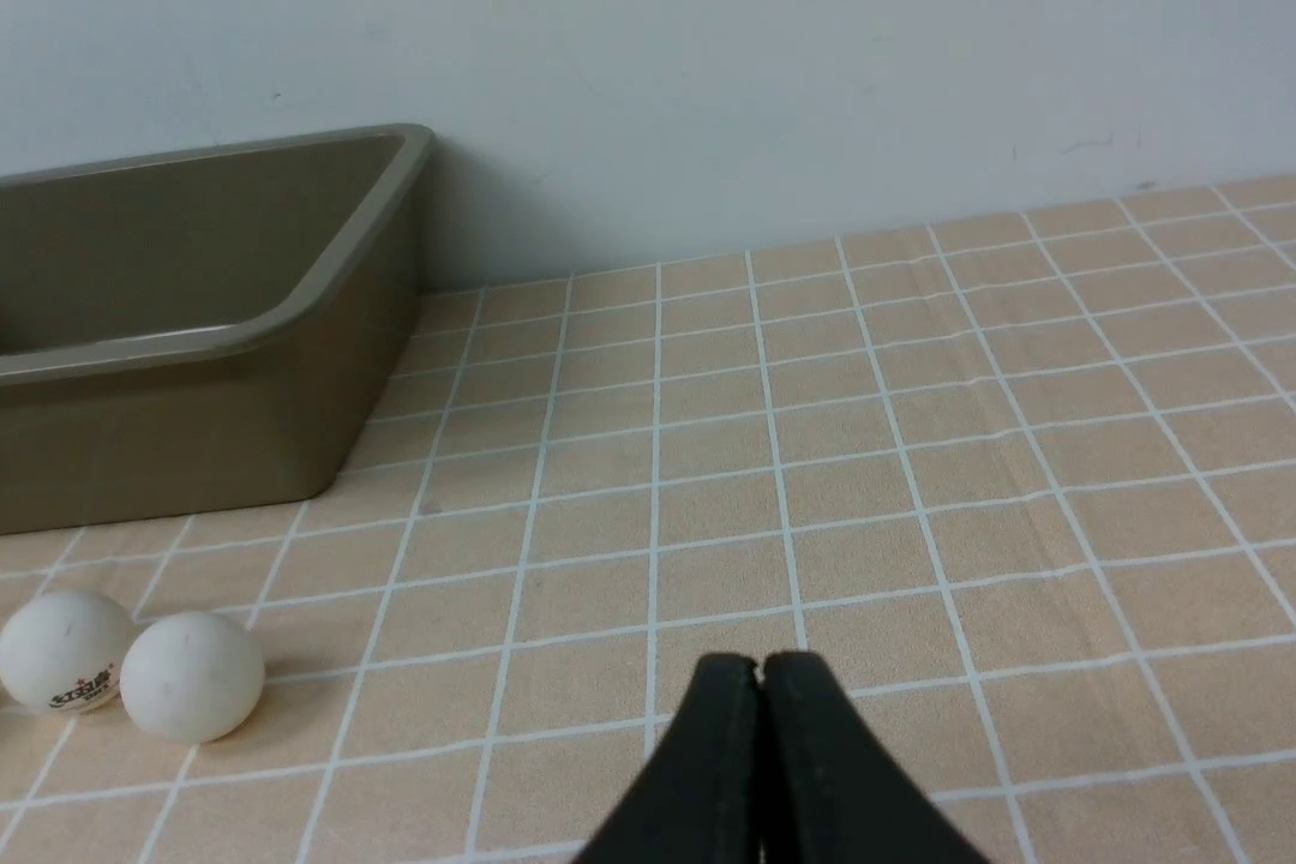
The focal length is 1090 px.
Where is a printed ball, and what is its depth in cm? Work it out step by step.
Position in the image: (191, 676)
Edge pixels: (193, 612), (193, 743)
Span in pixels = 743 - 612 = 131 px
True span ~ 3.9 cm
Distance = focal length * true span / span in pixels = 1090 * 3.9 / 131 = 32.5 cm
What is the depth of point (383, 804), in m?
0.31
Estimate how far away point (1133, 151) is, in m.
0.56
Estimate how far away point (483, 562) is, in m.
0.39
